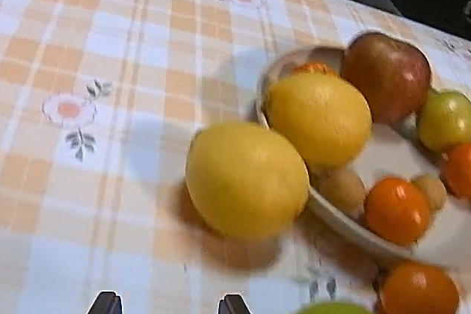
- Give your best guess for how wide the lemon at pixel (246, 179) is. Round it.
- 6 cm
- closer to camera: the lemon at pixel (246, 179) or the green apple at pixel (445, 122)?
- the lemon
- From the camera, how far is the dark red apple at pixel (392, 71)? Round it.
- 34 cm
